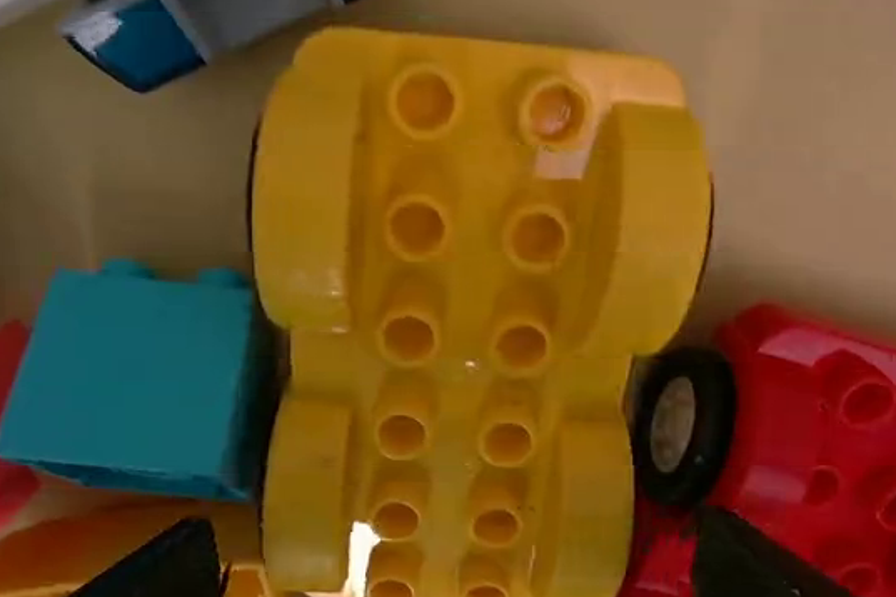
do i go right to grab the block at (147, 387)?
No.

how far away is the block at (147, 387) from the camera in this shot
Approximately 0.095m.

